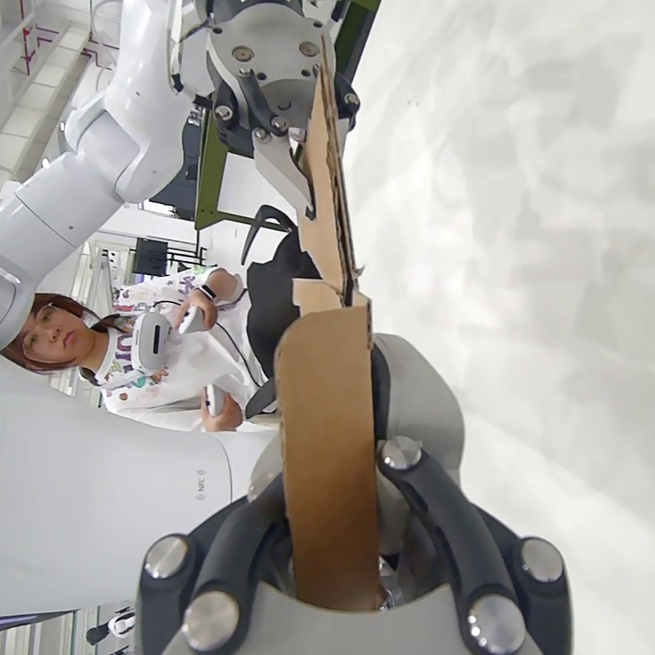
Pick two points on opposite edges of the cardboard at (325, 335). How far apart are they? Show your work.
Physical size ≈ 1.9 cm
Opposite edges: (282, 337), (370, 334)
Apparent size = sqrt((370 - 282)^2 + (337 - 334)^2) = 88 px
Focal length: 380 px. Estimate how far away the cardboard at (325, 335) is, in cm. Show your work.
Distance from the camera = focal length * physical size / apparent size = 380 * 1.9 / 88 = 8.2 cm
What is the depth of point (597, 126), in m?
0.229
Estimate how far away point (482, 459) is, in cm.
31.9
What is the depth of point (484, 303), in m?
0.321
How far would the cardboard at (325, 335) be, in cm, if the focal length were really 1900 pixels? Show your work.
Distance from the camera = focal length * physical size / apparent size = 1900 * 1.9 / 88 = 41.0 cm
